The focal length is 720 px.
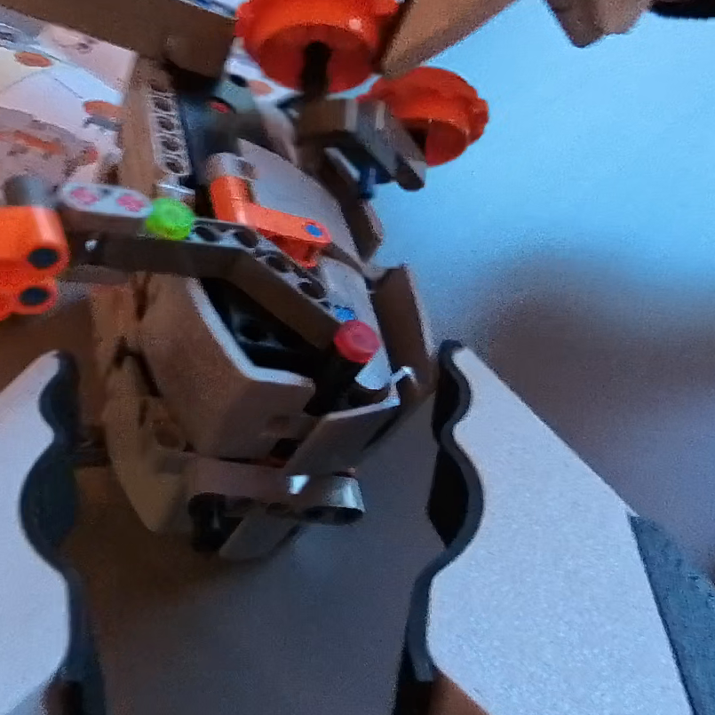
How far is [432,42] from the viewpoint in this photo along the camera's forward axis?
172 millimetres

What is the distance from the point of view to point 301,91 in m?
0.18

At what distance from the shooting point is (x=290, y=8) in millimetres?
166

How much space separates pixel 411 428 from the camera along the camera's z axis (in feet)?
0.69

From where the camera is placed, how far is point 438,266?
0.836ft

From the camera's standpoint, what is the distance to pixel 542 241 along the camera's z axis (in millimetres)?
269

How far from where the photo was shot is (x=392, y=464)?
0.659ft

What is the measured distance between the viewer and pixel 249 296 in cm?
13.5

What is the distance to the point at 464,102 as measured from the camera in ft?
0.64
